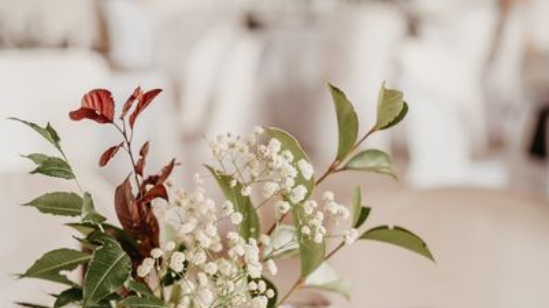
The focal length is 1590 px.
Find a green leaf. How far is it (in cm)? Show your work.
Location: (297, 211)
Endpoints: (284, 130), (312, 271)
Size in pixels = sqrt((312 - 284)^2 + (271 - 130)^2) = 144 px
True size: about 13.9 cm
Distance = focal length * true size / size in pixels = 1590 * 13.9 / 144 = 153.5 cm
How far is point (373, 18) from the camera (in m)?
5.61
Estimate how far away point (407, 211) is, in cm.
253.4
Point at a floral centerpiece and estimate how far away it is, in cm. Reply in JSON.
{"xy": [200, 307], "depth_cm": 147.8}
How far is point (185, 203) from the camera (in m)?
1.47
